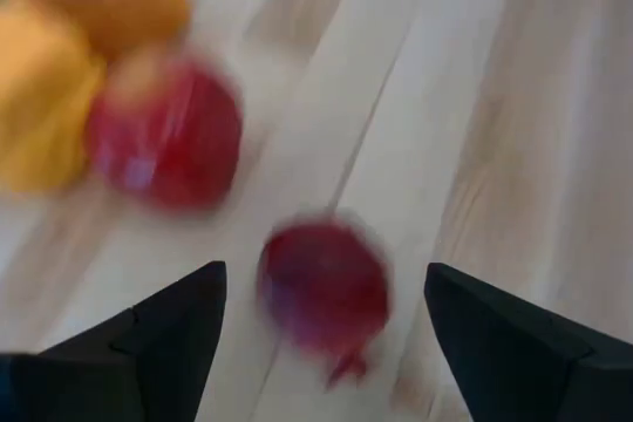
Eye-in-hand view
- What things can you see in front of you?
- Two round red objects, yellow and orange objects, a wooden surface, and black gripper fingers
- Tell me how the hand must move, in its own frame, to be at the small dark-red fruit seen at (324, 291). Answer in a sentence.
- It's 0.001 m left, 0.006 m down and 0.003 m forward.
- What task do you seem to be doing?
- Apparently reaching to pick up a round, dark-red object
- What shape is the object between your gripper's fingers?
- Round, with a small pointed tip
